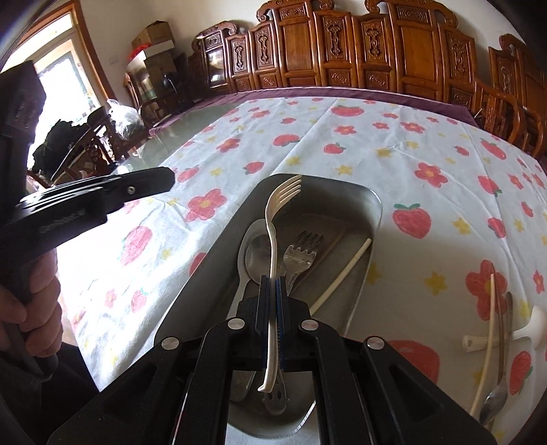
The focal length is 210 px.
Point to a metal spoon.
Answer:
(493, 398)

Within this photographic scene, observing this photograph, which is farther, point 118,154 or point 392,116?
point 118,154

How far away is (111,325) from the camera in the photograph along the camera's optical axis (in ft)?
0.655

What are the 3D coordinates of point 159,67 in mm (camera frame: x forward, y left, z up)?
(1212, 980, 1416)

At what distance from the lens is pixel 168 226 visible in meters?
0.292

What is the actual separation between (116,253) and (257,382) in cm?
30.9

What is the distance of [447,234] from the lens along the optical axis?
17.6cm

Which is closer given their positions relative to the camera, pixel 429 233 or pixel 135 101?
pixel 429 233

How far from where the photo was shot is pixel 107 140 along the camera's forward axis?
1.168 m

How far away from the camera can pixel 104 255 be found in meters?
0.295

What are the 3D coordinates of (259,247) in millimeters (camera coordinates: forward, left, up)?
(205, 12, -16)

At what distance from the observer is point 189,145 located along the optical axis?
19.06 inches

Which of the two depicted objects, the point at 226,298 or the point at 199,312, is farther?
the point at 226,298

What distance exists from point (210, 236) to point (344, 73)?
1179mm

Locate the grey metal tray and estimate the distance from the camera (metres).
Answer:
(371, 205), 0.172 metres

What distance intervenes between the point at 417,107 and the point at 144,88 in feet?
6.610

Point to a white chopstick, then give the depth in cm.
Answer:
[345,272], 18.1 cm

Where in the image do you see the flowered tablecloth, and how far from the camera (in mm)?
[375, 130], 339 mm

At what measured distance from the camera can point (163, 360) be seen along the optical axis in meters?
0.054

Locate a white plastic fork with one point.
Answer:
(271,214)

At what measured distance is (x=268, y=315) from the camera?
3.49 inches

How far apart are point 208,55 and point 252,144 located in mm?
1558

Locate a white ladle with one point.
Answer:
[536,323]
